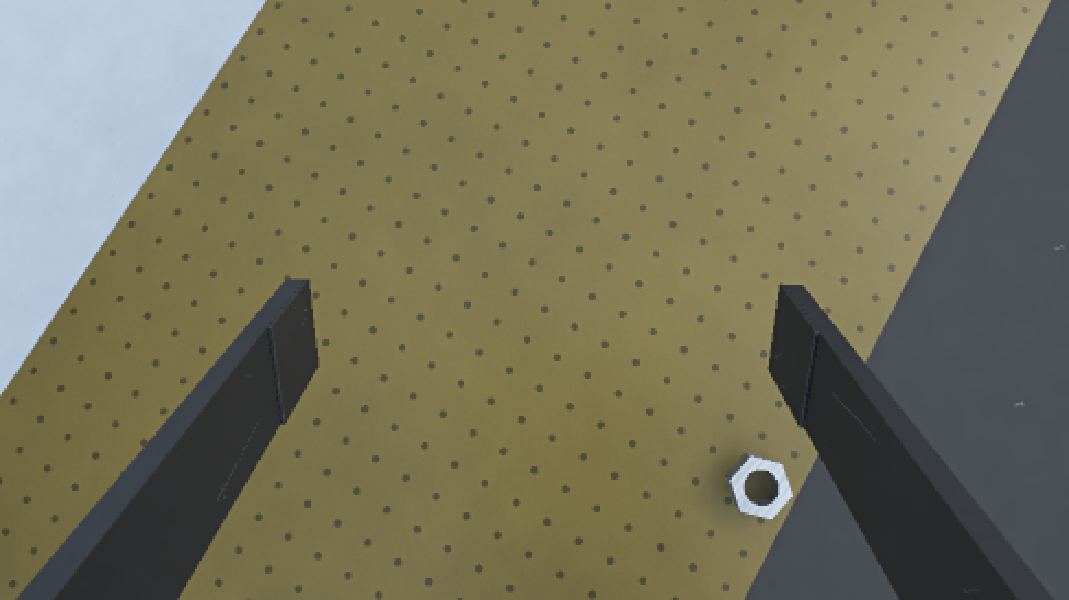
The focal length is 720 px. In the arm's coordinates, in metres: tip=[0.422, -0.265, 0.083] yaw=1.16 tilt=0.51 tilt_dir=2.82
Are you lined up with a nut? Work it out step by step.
Nut: pixel (774, 495)
Going straight down, the gripper lands at: (560, 335)
Offset right in the image ≈ 0.064 m
Offset up in the image ≈ -0.047 m
Image right, in the arm's axes = (cos(yaw), sin(yaw)) = (cos(1.16), sin(1.16)) = (0.399, 0.917)
Image up, in the arm's axes = (-sin(yaw), cos(yaw)) = (-0.917, 0.399)
Move = offset right × image right + offset up × image up = 0.064 × (0.399, 0.917) + (-0.047) × (-0.917, 0.399) = (0.069, 0.040) m
New position = tip + move = (0.422, -0.265) + (0.069, 0.040) = (0.491, -0.225) m
Length of the move = √(0.069² + 0.040²) = 0.080 m
Lined up (within 0.02 m)? 0.080 ≥ 0.02, so no
